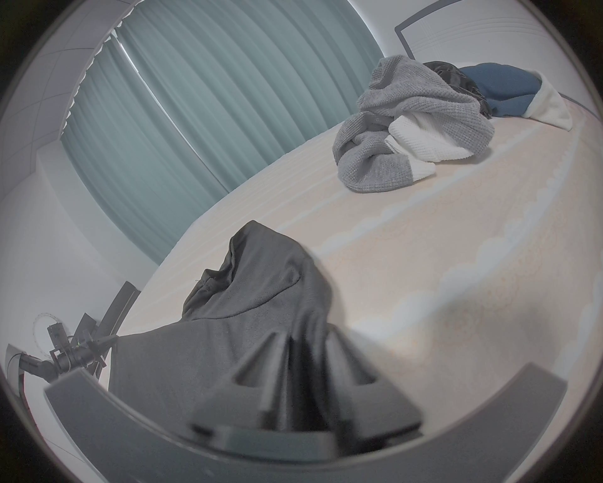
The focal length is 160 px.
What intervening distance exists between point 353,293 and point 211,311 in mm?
165

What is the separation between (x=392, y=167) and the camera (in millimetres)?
150

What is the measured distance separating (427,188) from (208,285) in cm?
24.2

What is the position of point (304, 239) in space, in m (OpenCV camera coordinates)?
(0.004, -0.003, 0.164)

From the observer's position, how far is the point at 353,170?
17.4 cm

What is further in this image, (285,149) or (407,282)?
(285,149)

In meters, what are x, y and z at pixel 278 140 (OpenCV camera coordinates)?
(-0.178, -0.801, 1.156)

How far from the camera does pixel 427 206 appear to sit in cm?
10.8

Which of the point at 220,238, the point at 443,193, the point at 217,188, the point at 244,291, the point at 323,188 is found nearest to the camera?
the point at 443,193

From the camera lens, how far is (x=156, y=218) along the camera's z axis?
1500 mm

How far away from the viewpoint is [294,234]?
18.2cm

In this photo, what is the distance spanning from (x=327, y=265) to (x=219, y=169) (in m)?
1.500

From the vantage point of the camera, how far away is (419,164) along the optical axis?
0.130 meters

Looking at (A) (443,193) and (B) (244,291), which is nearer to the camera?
(A) (443,193)

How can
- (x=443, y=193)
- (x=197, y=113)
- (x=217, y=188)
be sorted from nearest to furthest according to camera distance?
(x=443, y=193)
(x=197, y=113)
(x=217, y=188)

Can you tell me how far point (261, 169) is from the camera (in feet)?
4.217

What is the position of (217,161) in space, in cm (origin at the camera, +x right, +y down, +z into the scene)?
(-71.4, -68.8, 121.5)

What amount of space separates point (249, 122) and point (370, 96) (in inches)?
48.89

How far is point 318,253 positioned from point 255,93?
1408 mm

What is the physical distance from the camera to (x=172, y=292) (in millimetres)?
294

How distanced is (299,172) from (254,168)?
3.525 feet

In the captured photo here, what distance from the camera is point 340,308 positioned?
0.093m
